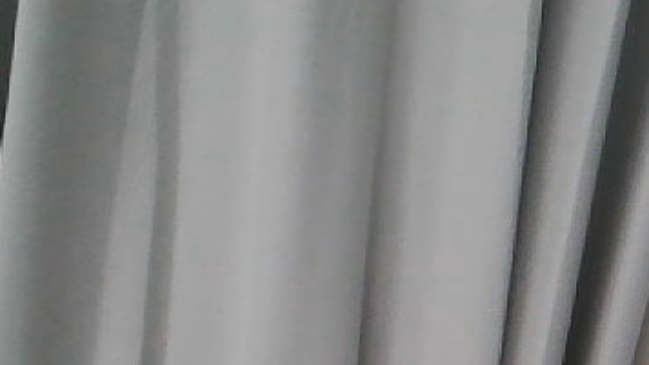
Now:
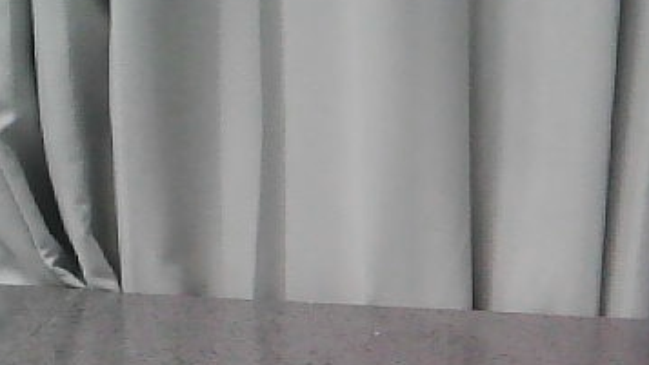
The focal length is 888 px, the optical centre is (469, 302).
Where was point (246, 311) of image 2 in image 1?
out of view
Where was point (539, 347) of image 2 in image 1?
out of view
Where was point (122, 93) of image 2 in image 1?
out of view
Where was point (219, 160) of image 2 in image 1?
out of view
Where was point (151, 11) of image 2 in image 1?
[38, 239]
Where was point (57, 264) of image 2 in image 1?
out of view
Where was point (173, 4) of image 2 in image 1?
[62, 231]
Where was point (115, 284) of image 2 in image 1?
out of view
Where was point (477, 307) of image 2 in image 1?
out of view
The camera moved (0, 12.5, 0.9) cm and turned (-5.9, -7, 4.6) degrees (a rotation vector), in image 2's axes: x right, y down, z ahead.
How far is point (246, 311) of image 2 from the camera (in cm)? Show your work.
Same point in image 1: out of view, so can't triangulate
Depth ≈ 72.5 cm
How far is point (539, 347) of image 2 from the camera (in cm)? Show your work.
Same point in image 1: out of view, so can't triangulate
Depth ≈ 68.9 cm
